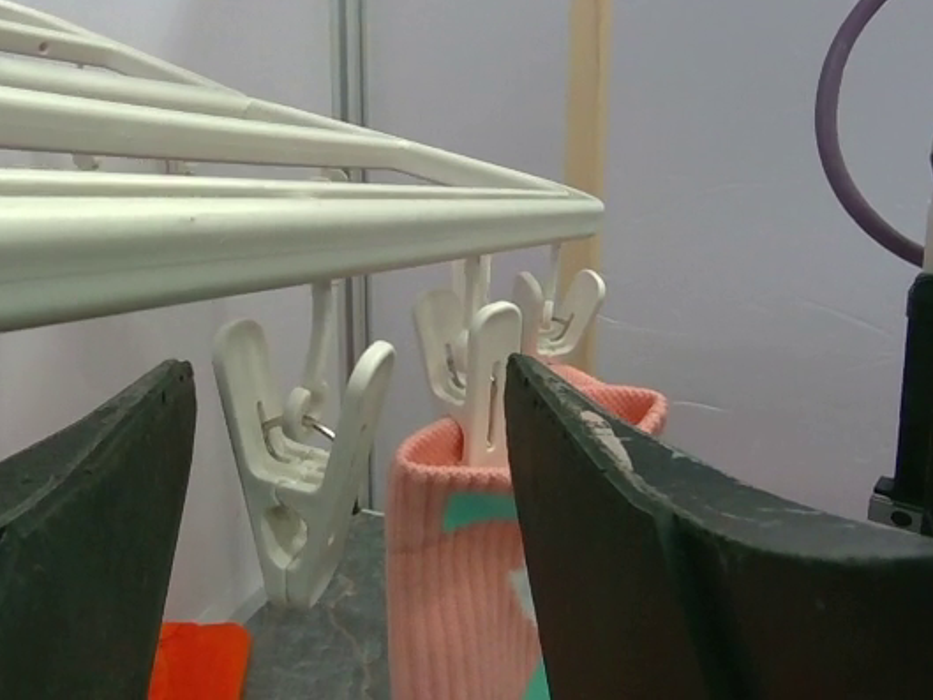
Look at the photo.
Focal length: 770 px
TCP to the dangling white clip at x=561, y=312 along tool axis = 7.5 cm
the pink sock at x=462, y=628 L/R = right
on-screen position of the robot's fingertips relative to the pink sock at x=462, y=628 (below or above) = above
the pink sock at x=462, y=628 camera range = 19.8 cm
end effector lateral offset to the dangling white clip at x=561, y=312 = right: 7.2 cm
